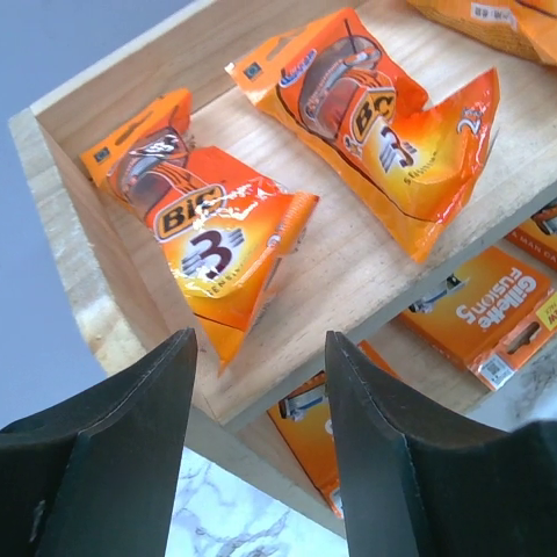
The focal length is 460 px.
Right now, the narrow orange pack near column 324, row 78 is 13.7 cm from the gripper tips.
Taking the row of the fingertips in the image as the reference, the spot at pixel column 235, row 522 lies below it.
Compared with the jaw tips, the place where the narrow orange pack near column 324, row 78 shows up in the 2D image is higher.
